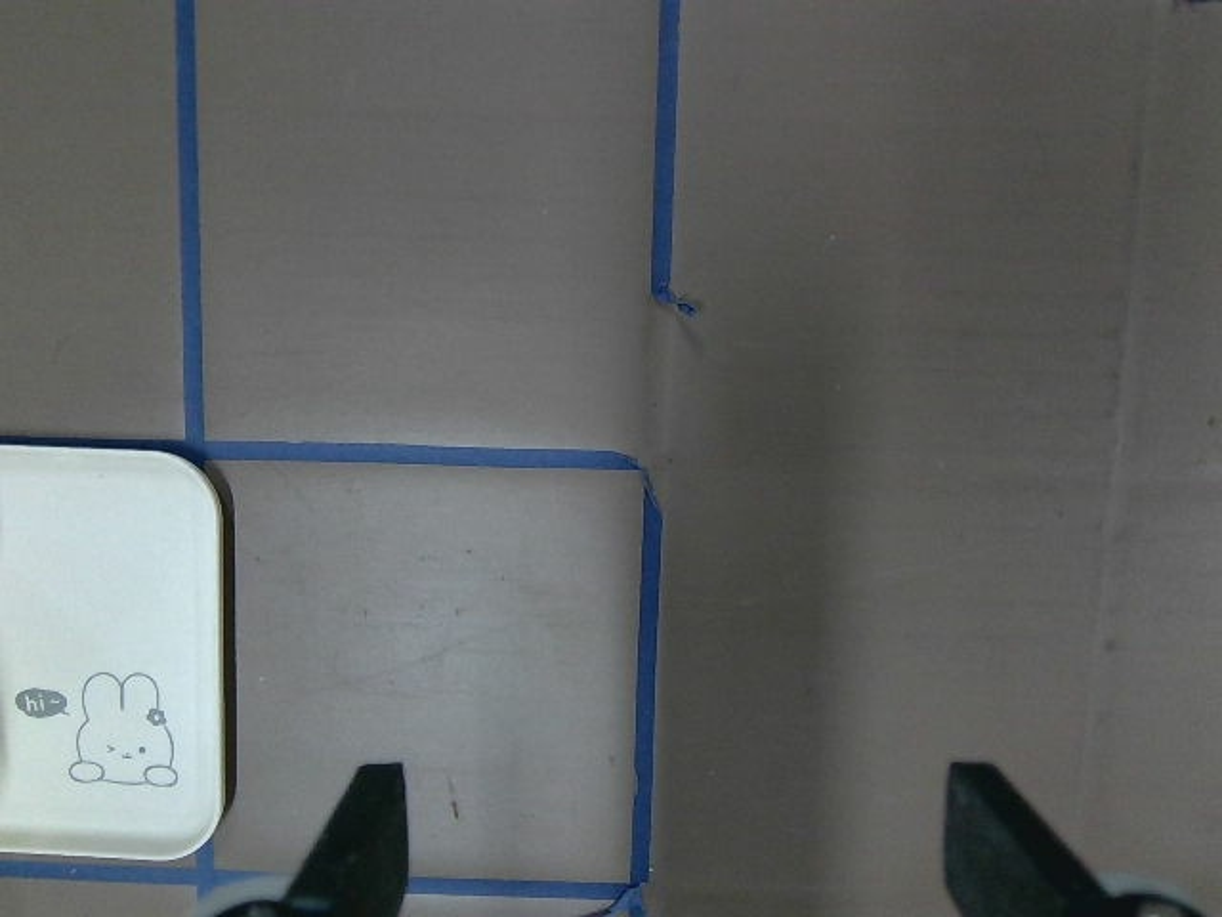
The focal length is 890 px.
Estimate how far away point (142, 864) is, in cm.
49.1
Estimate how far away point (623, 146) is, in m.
0.445
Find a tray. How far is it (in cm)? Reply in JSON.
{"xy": [107, 614], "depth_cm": 47.3}
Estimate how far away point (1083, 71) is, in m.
0.439
